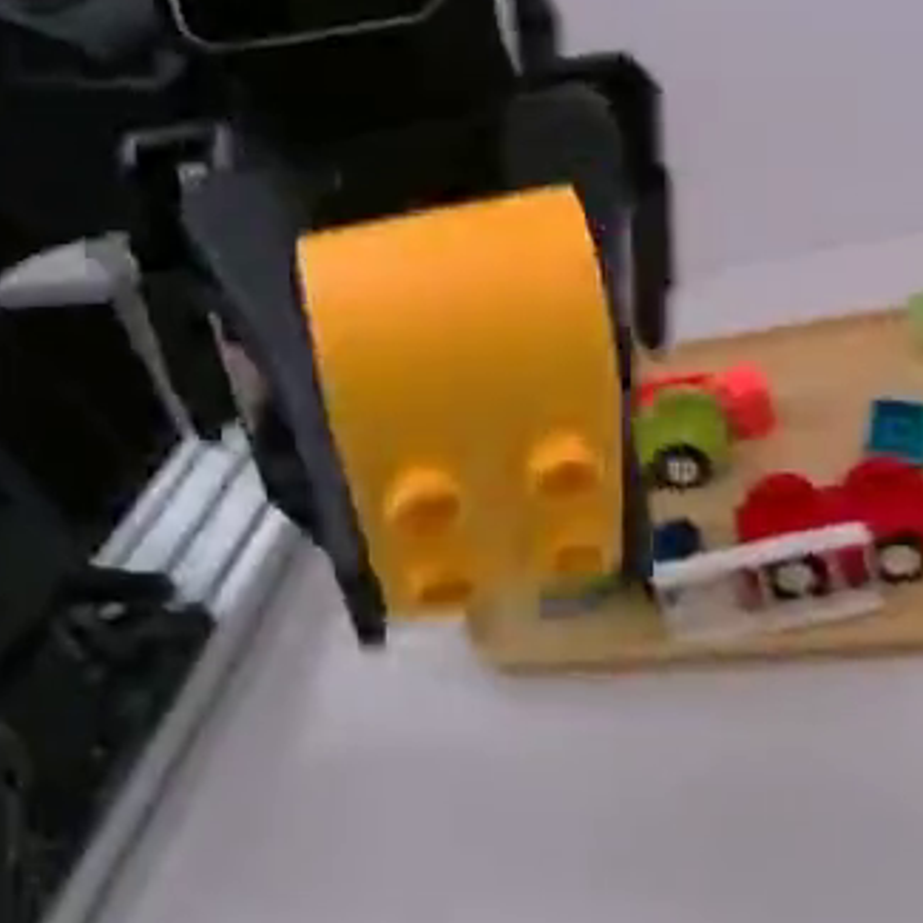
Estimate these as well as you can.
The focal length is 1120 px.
Considering only the image's vertical axis, the way the red car at (884, 492) lies from the yellow block at (461, 319) is down.
For the red car at (884, 492) to get to the yellow block at (461, 319), it must be dragged across the image to the left.
Against the yellow block at (461, 319), in depth from the camera, the red car at (884, 492) is farther.
